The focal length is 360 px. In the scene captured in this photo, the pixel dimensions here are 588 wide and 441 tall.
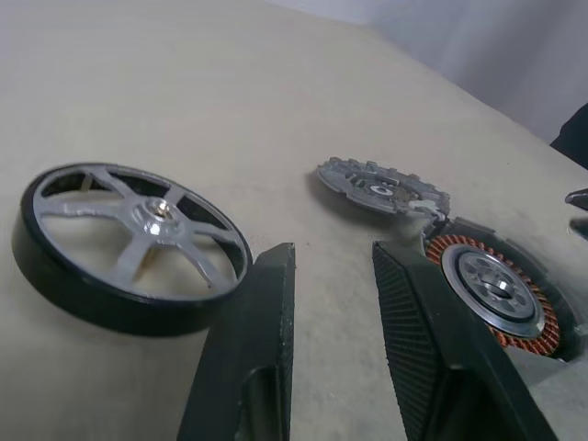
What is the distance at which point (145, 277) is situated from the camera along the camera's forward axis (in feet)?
0.457

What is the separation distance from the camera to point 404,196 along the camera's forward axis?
0.243m

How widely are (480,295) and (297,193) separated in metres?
0.120

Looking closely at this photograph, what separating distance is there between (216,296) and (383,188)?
0.516 ft

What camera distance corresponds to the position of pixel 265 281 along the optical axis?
2.92 inches

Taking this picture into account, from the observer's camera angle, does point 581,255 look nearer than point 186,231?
No

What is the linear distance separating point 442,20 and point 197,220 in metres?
0.987

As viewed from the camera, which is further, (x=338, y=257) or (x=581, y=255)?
(x=581, y=255)

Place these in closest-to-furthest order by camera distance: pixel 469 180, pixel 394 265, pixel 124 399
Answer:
pixel 394 265
pixel 124 399
pixel 469 180

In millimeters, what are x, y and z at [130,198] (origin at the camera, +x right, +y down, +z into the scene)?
(-65, -10, 145)

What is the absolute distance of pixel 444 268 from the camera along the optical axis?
0.199 metres

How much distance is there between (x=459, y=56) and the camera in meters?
0.931

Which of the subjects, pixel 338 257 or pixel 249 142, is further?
pixel 249 142

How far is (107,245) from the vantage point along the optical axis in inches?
5.65

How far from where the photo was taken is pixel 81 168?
0.144 metres

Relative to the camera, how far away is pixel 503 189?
0.369 m

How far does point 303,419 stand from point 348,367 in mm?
32

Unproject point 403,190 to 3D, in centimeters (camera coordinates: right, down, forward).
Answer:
(7.7, -2.2, 25.1)

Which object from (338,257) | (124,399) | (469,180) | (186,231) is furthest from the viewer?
(469,180)

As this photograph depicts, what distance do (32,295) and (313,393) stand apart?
0.106 m

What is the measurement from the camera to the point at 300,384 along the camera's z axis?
0.138 meters

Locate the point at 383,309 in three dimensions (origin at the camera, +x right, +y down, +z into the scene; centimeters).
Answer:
(2.4, 2.3, 9.6)

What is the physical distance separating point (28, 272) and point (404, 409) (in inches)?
4.54
